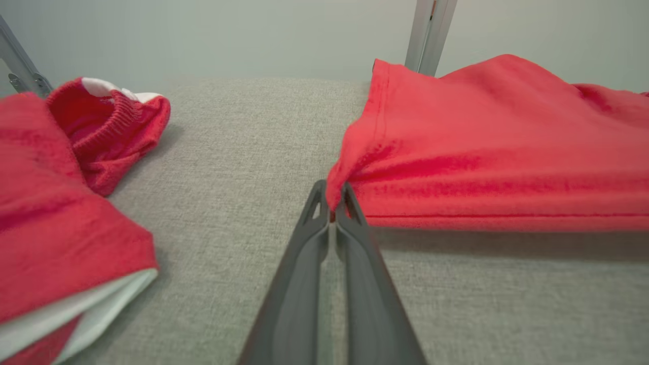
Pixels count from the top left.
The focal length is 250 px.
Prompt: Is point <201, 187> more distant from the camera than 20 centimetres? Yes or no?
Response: No

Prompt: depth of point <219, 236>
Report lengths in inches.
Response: 4.8

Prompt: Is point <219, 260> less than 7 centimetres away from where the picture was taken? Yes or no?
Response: No

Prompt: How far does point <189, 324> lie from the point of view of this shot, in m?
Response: 0.093

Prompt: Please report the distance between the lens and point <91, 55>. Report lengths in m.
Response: 0.593

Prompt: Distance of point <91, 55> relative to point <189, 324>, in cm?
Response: 81.5

